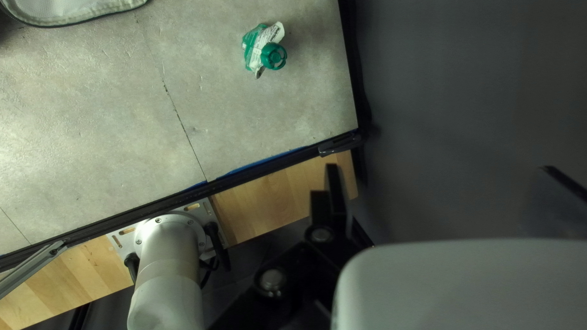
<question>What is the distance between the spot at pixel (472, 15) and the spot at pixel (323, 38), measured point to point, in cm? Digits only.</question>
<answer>25.9</answer>
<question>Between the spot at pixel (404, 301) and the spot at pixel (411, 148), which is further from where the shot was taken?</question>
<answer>spot at pixel (411, 148)</answer>
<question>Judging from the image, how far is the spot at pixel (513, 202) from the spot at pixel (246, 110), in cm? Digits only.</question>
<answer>40.4</answer>
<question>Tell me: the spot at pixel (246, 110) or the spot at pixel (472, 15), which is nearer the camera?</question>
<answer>spot at pixel (472, 15)</answer>
